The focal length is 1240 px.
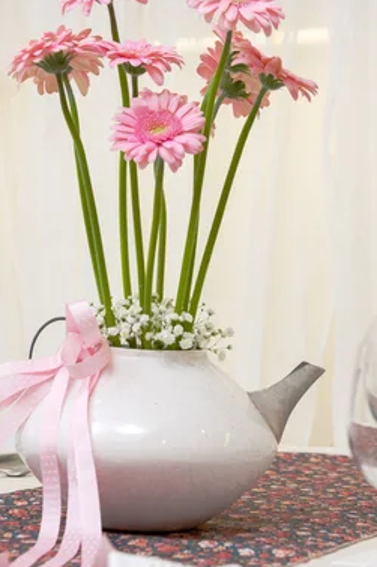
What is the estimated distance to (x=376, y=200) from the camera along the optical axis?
3.08m

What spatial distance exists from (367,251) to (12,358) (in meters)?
1.16

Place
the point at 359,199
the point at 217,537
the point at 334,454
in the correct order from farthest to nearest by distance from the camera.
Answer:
the point at 359,199, the point at 334,454, the point at 217,537

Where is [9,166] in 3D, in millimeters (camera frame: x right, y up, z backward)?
(-530, 347, -3730)

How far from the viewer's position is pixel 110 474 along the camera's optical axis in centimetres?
111

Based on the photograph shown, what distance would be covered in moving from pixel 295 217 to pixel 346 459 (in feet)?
5.07

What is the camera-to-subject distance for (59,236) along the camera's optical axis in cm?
354

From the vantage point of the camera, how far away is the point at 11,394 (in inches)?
46.2

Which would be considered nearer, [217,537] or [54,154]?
[217,537]

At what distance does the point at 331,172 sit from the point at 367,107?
0.18 m

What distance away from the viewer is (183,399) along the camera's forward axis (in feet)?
3.76

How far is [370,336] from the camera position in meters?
0.88

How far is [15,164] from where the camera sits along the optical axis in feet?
12.2

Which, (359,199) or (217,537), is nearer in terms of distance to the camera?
(217,537)

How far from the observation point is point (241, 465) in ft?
3.71

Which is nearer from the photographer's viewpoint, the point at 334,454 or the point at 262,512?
the point at 262,512

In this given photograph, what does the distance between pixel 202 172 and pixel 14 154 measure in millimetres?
2588

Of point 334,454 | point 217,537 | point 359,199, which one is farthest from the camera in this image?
point 359,199

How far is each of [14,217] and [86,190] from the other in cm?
251

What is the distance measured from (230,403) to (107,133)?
239 cm

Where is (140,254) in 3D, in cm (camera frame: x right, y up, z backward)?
(-5, 3, -120)

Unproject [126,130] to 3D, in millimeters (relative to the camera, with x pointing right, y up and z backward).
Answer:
(-56, 140, -1146)

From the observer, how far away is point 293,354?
3.19m
